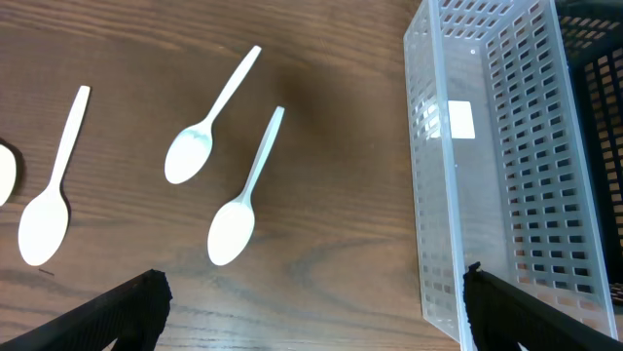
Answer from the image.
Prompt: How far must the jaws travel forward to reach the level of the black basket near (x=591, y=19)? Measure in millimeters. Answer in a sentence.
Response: Counting only the direction the gripper points, the black basket near (x=591, y=19) is ahead of the jaw tips by 310 mm.

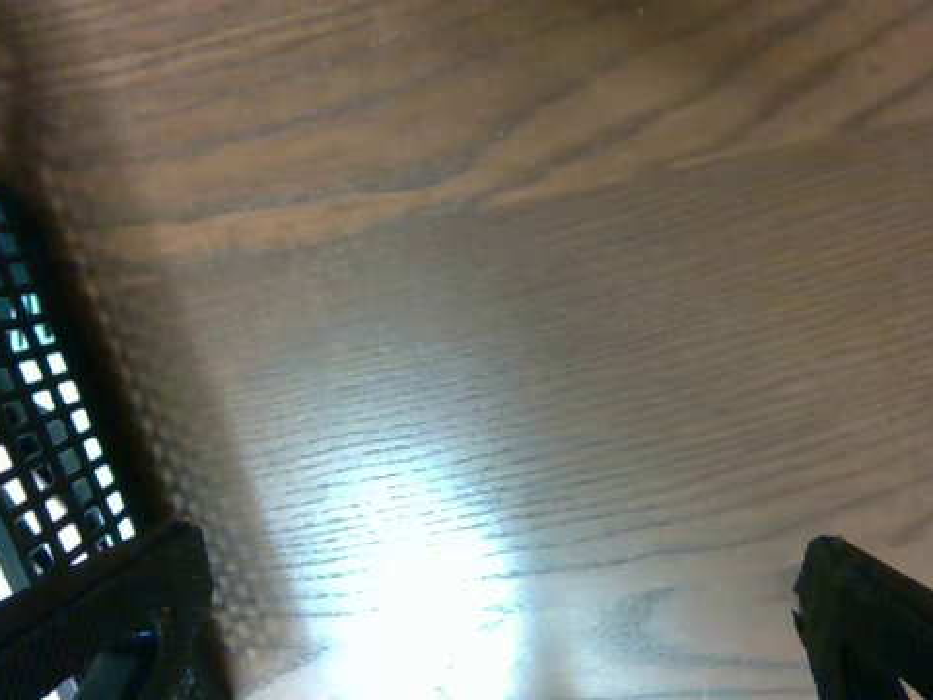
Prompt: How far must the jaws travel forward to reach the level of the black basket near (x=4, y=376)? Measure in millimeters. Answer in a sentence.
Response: Counting only the direction the gripper points, the black basket near (x=4, y=376) is ahead of the jaw tips by 121 mm.

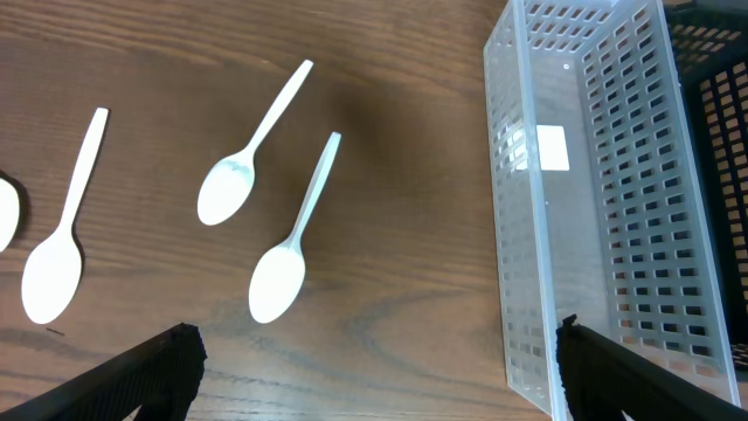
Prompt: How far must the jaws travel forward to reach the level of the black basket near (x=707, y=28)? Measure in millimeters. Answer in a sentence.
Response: Counting only the direction the gripper points, the black basket near (x=707, y=28) is ahead of the jaw tips by 312 mm.

